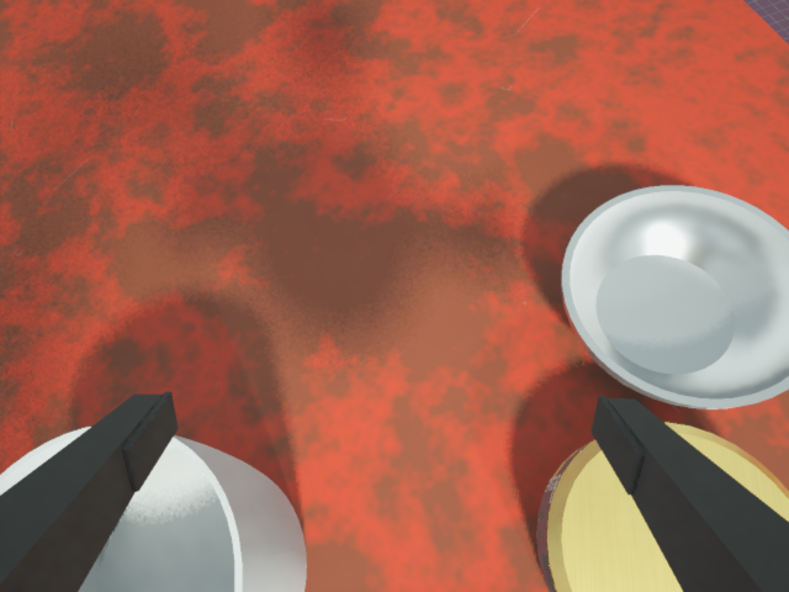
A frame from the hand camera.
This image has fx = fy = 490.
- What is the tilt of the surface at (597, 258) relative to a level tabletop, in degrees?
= 47
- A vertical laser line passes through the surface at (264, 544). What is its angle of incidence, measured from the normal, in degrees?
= 89
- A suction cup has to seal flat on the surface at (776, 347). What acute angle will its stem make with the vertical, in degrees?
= 56
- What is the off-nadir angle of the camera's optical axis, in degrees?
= 25
